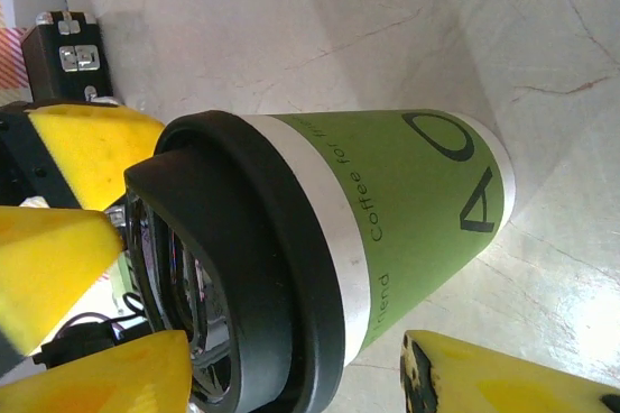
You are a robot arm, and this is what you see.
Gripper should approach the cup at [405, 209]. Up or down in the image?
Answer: up
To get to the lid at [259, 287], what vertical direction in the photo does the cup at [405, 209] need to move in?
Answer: down
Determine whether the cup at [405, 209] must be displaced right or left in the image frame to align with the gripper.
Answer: left
